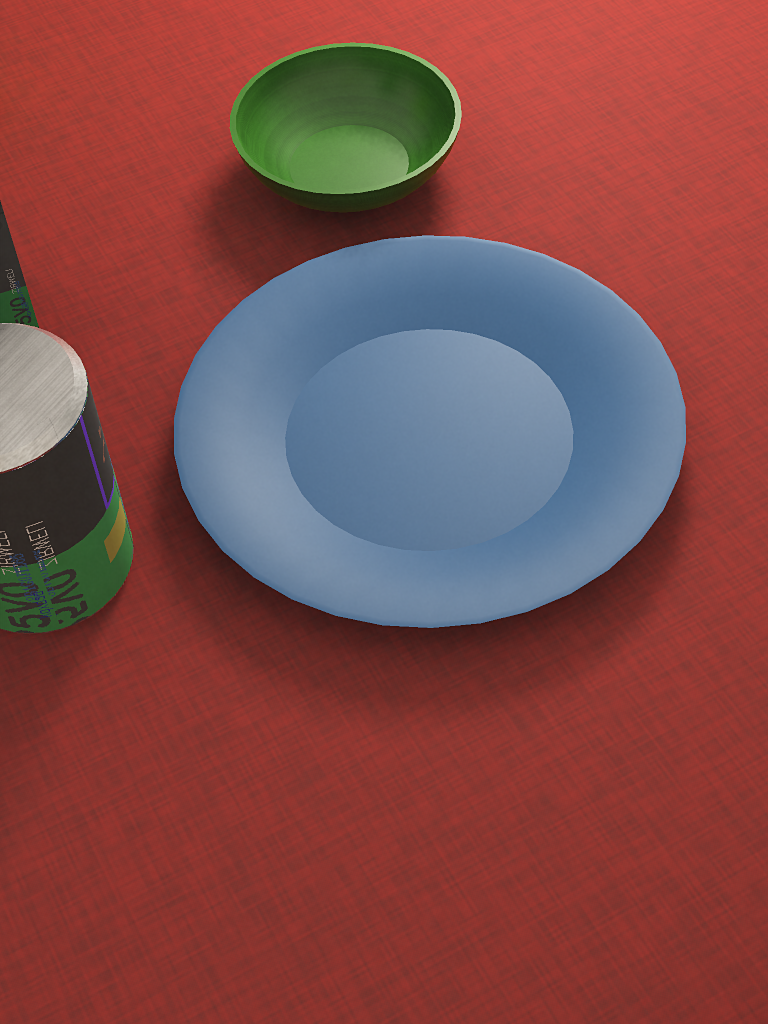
pixel (21, 389) depth value ... 0.59 m
the plate at (429, 431) z-depth ... 0.71 m
real distance pixel (319, 71) to the bowl at (346, 125) ... 0.03 m
distance from the plate at (429, 431) to pixel (705, 124) ... 0.25 m
the bowl at (346, 125) camera distance ... 0.83 m
